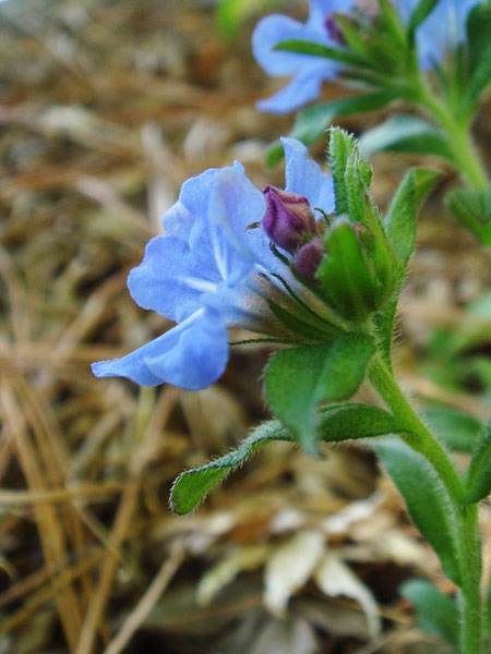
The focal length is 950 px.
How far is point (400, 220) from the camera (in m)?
0.068
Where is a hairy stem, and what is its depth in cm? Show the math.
Pixel: (454, 495)
Opposite edges: (378, 355), (480, 652)
Size in pixels = √((480 − 378)² + (652 − 355)²) = 314 px
True size ≈ 2.1 cm
Distance = focal length × true size ÷ size in pixels = 950 × 2.1 ÷ 314 = 6.4 cm
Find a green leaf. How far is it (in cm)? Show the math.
Pixel: (271, 432)
Opposite edges: (170, 495), (382, 410)
Size in pixels = √((382 − 170)² + (495 − 410)²) = 228 px
True size ≈ 1.4 cm
Distance = focal length × true size ÷ size in pixels = 950 × 1.4 ÷ 228 = 5.8 cm
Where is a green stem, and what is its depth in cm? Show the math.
Pixel: (455, 137)
Opposite edges: (419, 77), (486, 188)
Size in pixels = √((486 − 419)² + (188 − 77)²) = 130 px
True size ≈ 1.2 cm
Distance = focal length × true size ÷ size in pixels = 950 × 1.2 ÷ 130 = 8.8 cm
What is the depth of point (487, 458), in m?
0.063
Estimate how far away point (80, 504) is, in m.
0.099
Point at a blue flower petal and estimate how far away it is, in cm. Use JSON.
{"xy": [177, 355], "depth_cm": 5.5}
